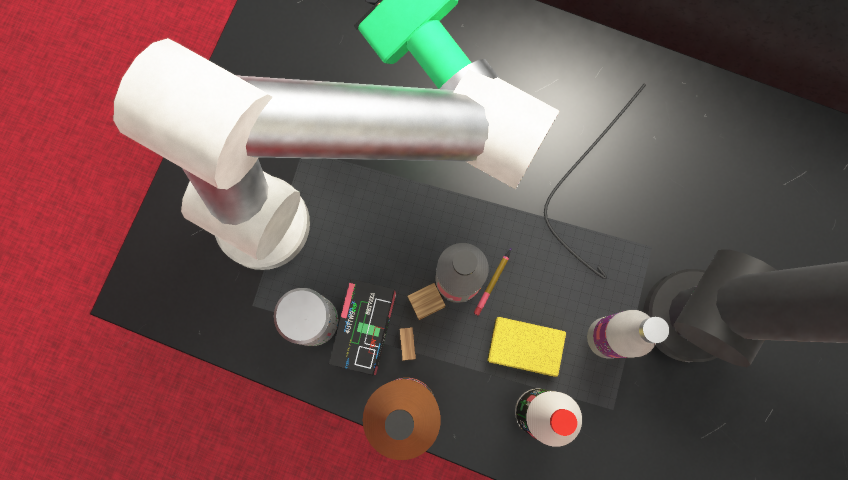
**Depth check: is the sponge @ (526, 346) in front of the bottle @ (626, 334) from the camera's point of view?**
No

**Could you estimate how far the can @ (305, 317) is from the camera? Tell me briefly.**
The depth of the can @ (305, 317) is 98.7 cm.

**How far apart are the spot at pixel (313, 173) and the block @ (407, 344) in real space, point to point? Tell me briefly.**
The block @ (407, 344) lies at a distance from the spot at pixel (313, 173) of about 29.5 cm.

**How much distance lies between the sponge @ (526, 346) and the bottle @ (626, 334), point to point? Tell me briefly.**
Taking depth into account, the sponge @ (526, 346) and the bottle @ (626, 334) are 17.9 cm apart.

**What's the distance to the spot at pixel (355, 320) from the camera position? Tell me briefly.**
Along the camera's viewing axis, the spot at pixel (355, 320) is 102.1 cm out.

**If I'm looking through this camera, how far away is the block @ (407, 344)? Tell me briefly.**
Measured from the camera, the block @ (407, 344) is 106.7 cm away.

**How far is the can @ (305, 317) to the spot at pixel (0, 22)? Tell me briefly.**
Measured point to point, the can @ (305, 317) and the spot at pixel (0, 22) are 162.3 cm apart.

